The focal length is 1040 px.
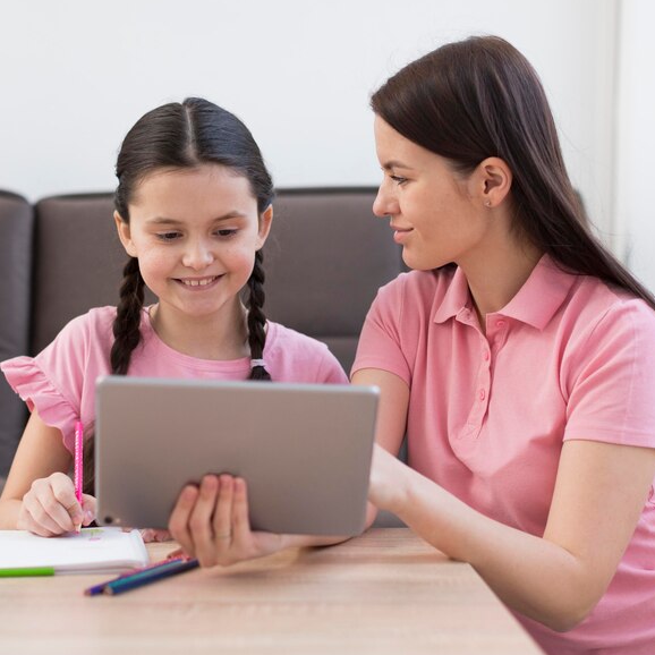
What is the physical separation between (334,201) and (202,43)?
1.93ft

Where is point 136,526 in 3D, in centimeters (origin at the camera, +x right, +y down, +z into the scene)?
(-18, 19, 99)

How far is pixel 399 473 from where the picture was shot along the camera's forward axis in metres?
1.05

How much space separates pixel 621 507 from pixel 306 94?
1522 millimetres

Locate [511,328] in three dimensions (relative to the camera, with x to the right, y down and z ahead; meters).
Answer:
(0.24, 0.00, 1.33)

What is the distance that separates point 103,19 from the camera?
7.95 feet

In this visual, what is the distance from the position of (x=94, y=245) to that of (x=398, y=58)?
2.78 feet

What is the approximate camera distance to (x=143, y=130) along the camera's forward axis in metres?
1.47

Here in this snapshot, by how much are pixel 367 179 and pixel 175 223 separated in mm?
1109

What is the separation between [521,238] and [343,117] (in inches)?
45.2

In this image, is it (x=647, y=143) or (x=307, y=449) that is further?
(x=647, y=143)

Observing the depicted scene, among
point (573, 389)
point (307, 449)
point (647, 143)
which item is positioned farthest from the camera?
point (647, 143)

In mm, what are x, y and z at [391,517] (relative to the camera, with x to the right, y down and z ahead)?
(104, 307, 1680)

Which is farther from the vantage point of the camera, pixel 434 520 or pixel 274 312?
pixel 274 312

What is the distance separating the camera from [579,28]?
240 centimetres

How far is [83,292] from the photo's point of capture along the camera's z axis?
212cm

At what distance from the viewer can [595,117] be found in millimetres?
2421

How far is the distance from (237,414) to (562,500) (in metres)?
0.44

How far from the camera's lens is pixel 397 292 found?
1.44m

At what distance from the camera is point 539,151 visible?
1.31 meters

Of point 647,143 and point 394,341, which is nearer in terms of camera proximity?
point 394,341

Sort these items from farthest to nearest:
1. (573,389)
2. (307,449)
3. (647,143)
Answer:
1. (647,143)
2. (573,389)
3. (307,449)

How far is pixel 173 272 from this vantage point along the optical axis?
1.41 metres
